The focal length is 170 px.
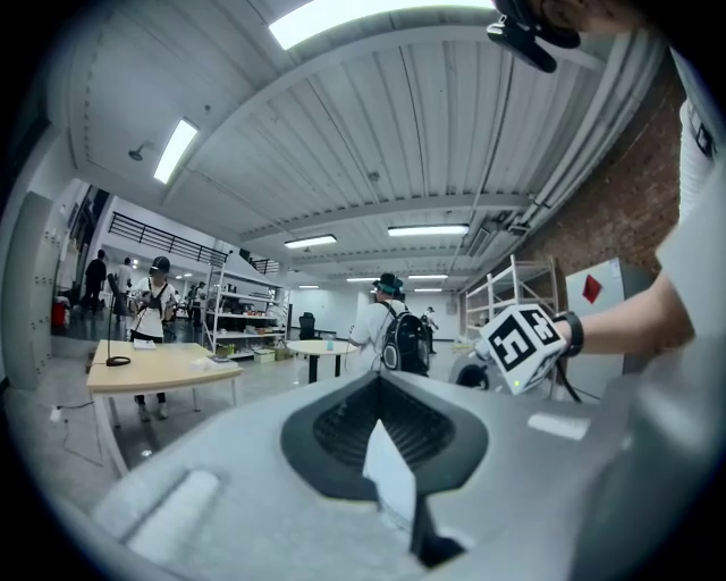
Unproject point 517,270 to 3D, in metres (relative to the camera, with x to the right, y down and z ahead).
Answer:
(1.851, -0.197, 1.727)

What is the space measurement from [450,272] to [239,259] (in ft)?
26.120

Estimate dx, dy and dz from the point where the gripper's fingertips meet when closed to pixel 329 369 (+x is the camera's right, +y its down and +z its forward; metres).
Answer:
(-0.806, 1.616, 3.066)

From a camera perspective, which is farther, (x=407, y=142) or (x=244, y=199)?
(x=244, y=199)

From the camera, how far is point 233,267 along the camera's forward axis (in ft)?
20.118

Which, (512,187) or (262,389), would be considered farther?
(262,389)

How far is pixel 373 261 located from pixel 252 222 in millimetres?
2817

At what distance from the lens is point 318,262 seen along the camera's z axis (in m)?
4.278

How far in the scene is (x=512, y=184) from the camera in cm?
155.3

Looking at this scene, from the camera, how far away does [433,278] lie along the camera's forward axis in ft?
14.384

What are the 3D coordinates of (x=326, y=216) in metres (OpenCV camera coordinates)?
(-0.688, -1.122, 2.558)

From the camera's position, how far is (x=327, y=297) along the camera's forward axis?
4.784 metres

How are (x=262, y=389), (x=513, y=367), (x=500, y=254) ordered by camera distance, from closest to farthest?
1. (x=513, y=367)
2. (x=262, y=389)
3. (x=500, y=254)

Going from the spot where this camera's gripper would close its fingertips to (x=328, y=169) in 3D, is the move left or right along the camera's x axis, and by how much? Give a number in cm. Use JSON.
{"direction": "left", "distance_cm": 48.0}

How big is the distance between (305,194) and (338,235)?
124.9 centimetres

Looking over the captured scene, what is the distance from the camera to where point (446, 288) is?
4355 millimetres

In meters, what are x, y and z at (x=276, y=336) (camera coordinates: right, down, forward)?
(-2.399, 1.293, 3.983)

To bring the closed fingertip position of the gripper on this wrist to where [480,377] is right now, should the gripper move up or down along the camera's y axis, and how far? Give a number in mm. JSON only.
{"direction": "down", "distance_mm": 84}

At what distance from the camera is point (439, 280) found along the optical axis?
4.424 meters

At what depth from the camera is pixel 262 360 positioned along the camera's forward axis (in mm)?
3021

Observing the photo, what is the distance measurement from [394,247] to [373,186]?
76.91 inches

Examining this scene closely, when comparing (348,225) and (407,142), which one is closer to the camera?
(407,142)

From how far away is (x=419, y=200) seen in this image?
2.113 m

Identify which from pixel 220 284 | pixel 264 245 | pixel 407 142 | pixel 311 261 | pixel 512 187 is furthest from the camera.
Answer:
pixel 311 261

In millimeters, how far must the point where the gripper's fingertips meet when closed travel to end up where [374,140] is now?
1891

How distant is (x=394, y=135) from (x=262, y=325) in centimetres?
453.7

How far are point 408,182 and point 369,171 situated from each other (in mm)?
502
